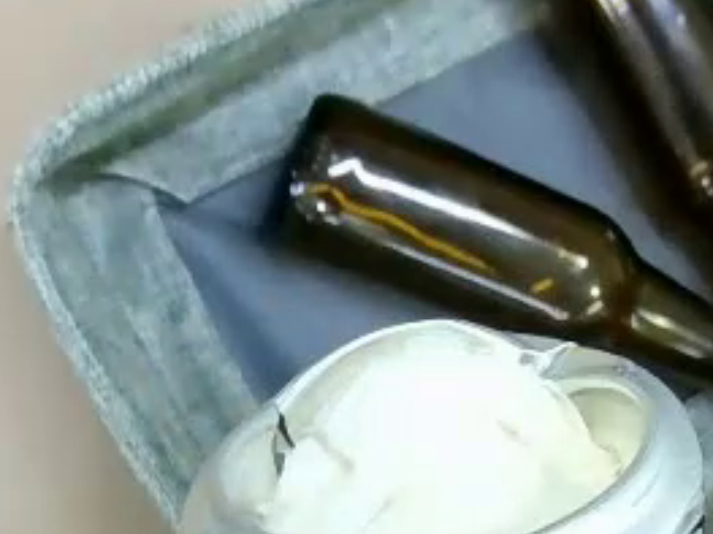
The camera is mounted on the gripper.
Using depth, how far is pixel 584,399 from pixel 519,31? Give it in centimeters.

27.8 cm

What's the z-distance of pixel 584,399 from the camera? Give it in centimeters.

10.7 cm

Can you tell me whether pixel 519,31 or pixel 136,77 is closer to the camera?

Pixel 136,77

